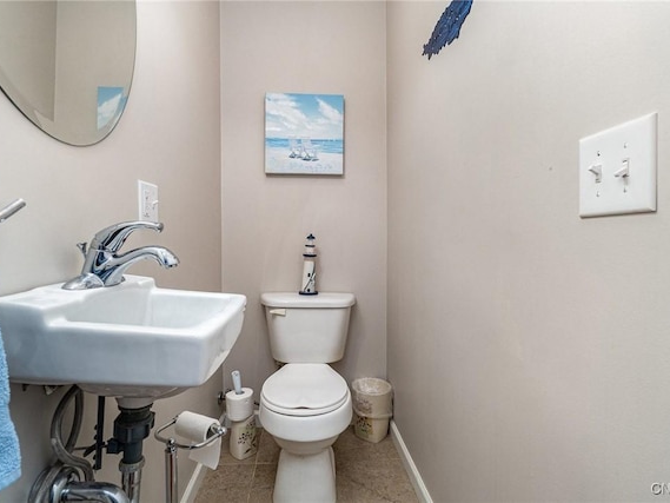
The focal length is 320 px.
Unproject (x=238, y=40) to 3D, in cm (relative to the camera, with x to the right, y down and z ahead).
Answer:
(-50, -108, 162)

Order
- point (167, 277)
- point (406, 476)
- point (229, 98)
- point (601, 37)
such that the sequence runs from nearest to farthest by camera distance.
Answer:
point (601, 37), point (167, 277), point (406, 476), point (229, 98)

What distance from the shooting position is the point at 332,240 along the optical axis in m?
1.68

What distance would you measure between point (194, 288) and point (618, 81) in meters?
1.29

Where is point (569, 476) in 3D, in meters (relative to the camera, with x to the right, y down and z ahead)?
(0.41, 0.40, 0.58)

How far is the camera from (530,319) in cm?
67

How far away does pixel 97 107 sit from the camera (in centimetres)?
70

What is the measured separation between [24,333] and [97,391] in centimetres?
16

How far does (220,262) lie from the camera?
161 centimetres

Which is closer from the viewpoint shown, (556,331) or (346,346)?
(556,331)

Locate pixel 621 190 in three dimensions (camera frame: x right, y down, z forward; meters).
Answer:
(0.41, -0.09, 0.48)

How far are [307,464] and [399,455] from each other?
517 millimetres

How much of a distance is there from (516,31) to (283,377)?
1303 mm

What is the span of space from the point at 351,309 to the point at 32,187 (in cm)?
137

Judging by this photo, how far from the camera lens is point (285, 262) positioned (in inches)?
65.3

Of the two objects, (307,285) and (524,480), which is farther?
(307,285)

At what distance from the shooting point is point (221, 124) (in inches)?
63.8

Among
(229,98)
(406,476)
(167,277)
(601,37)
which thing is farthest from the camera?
(229,98)

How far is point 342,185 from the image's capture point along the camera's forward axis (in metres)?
1.68

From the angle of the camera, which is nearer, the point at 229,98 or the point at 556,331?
the point at 556,331

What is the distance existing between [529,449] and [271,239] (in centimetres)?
131

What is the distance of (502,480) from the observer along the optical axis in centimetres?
76

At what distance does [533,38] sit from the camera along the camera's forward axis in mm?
659
